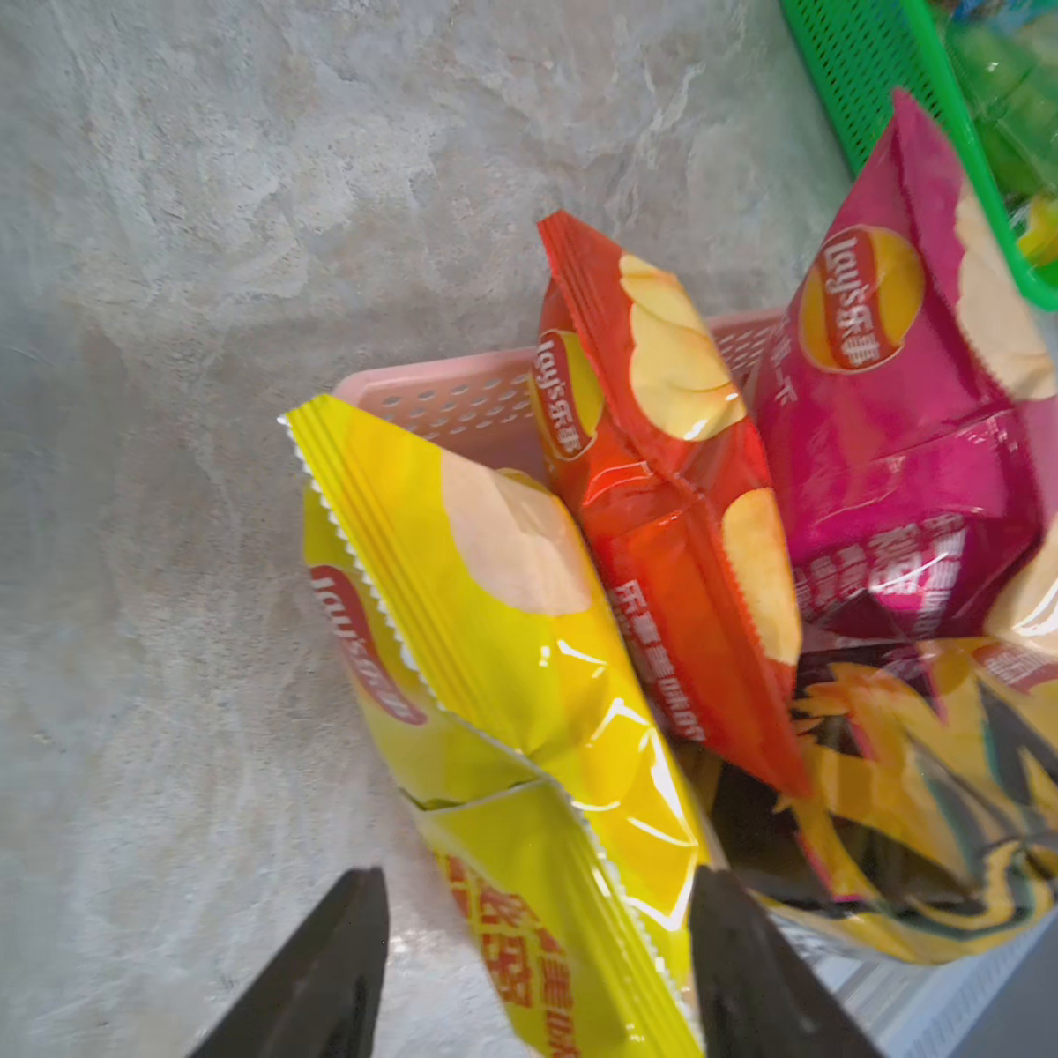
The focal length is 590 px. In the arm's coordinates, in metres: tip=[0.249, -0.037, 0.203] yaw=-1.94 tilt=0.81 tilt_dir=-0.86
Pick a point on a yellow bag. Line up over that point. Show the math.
Yellow bag: at (496, 642)
Where the gripper would land: (455, 836)
Gap right in the image ≈ -0.003 m
Gap up in the image ≈ 0.038 m
Image right, in the arm's axes = (cos(yaw), sin(yaw)) = (cos(-1.94), sin(-1.94)) = (-0.361, -0.933)
Image up, in the arm's axes = (-sin(yaw), cos(yaw)) = (0.933, -0.361)
Move = gap right · image right + gap up · image up = -0.003 · (-0.361, -0.933) + 0.038 · (0.933, -0.361) = (0.037, -0.011) m
Target = tip + move = (0.249, -0.037) + (0.037, -0.011) = (0.286, -0.048) m
Length of the move = √(0.037² + (-0.011)²) = 0.039 m
Already lined up (within 0.02 m)? 0.039 ≥ 0.02, so no
